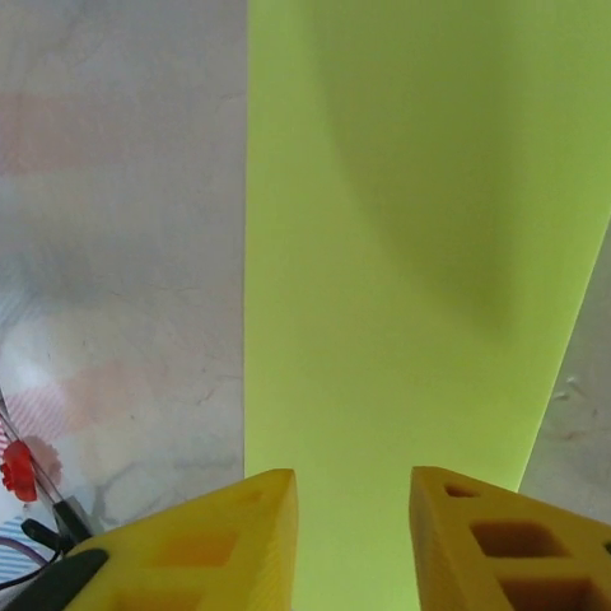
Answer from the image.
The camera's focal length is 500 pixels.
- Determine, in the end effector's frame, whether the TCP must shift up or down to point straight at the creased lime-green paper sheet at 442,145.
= up
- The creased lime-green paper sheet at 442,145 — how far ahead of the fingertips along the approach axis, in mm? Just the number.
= 31
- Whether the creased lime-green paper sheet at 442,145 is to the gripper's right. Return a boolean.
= true
